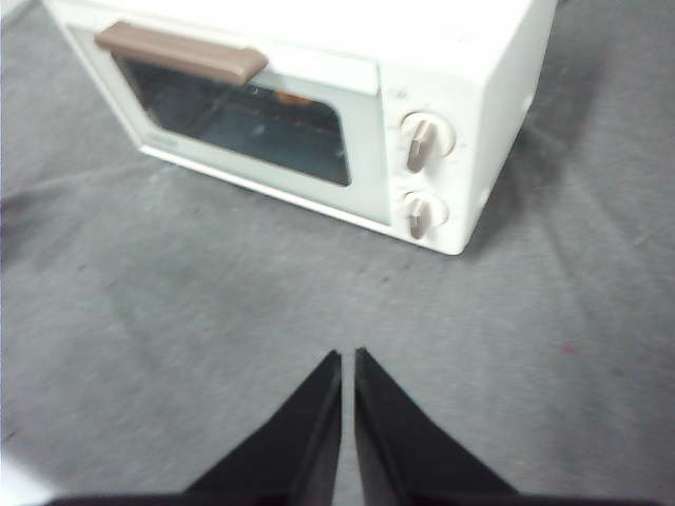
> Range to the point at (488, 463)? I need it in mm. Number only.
335
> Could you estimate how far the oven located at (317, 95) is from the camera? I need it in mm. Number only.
327
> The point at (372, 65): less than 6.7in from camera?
Nope.
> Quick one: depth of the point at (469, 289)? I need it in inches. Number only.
16.2
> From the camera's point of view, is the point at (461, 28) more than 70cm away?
Nope.
